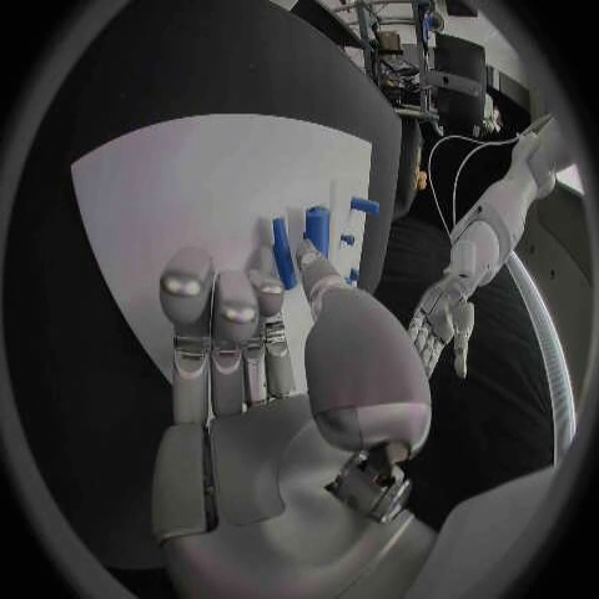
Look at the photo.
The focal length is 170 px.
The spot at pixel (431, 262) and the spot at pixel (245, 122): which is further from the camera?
spot at pixel (431, 262)
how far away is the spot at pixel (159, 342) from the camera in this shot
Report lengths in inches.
3.7
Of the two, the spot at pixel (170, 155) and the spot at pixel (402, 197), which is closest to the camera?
spot at pixel (170, 155)
